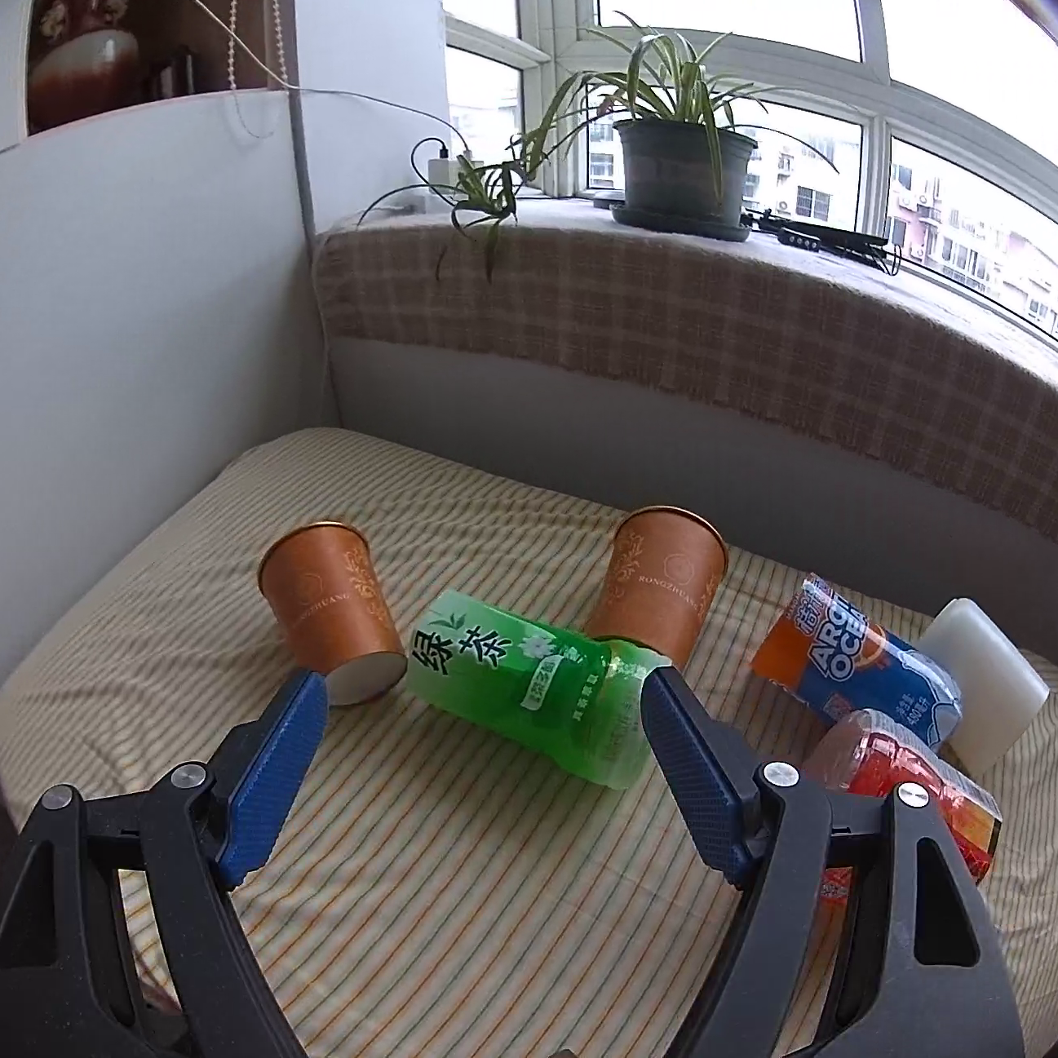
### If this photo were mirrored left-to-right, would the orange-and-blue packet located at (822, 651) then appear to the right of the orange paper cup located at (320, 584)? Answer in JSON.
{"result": "no"}

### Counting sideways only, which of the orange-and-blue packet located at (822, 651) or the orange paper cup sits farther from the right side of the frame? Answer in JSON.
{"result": "the orange paper cup"}

